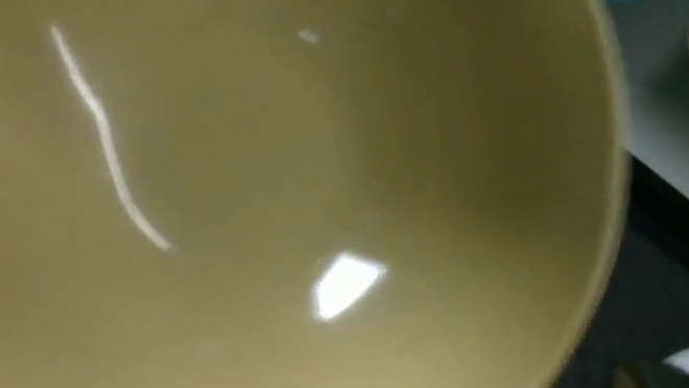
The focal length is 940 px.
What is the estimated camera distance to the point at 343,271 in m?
0.293

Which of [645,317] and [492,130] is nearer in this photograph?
[492,130]

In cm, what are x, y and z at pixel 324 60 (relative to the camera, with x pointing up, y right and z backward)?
(4.3, -0.7, -30.6)

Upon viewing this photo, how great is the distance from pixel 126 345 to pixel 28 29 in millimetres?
104

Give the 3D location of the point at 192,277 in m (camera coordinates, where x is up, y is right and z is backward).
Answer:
(-0.026, -0.047, -0.295)

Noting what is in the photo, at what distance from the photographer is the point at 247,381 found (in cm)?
27.2

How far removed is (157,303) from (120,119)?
0.062 metres

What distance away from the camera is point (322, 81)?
12.08 inches

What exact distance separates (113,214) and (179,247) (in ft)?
0.077

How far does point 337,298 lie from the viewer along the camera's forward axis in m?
0.289

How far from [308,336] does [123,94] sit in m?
0.100

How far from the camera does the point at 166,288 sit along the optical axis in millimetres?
293

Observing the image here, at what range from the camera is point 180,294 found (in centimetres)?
29.2

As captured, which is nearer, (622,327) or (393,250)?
(393,250)

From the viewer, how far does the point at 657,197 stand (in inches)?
15.43

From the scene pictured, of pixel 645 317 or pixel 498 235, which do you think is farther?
pixel 645 317

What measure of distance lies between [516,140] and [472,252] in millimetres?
35

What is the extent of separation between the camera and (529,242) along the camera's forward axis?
0.263 metres

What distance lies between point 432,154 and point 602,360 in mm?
133

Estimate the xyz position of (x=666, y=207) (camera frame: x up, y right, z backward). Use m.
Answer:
(-0.006, 0.132, -0.391)

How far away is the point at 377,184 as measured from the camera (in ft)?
0.979
